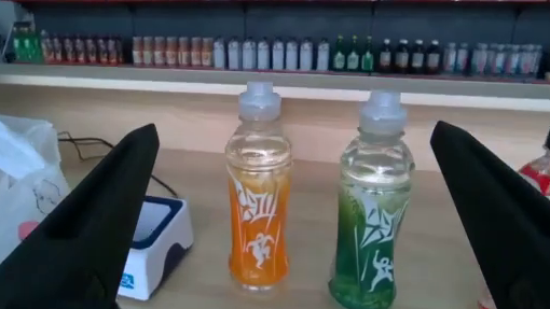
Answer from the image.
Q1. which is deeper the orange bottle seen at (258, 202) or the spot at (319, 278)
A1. The spot at (319, 278)

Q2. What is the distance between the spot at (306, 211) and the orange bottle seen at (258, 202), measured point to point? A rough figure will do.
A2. 233 mm

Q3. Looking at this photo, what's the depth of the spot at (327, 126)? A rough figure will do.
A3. 699 mm

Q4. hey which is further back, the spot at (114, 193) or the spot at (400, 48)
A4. The spot at (400, 48)

